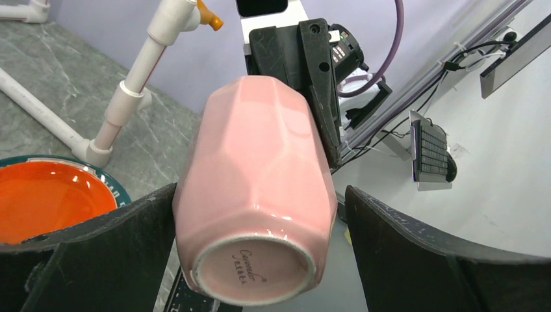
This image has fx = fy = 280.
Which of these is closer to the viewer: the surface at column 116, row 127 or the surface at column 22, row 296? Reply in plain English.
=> The surface at column 22, row 296, by the look of it.
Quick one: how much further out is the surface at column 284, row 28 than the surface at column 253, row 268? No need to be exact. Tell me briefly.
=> Close to 5 inches.
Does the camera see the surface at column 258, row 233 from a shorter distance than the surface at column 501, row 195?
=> yes
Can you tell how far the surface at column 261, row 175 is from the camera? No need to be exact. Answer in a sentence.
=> Its depth is about 4 inches.
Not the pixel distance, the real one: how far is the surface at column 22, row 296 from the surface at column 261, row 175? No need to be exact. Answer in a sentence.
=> It comes to 3 inches.
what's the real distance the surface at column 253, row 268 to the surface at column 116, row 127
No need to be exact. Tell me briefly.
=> roughly 16 inches
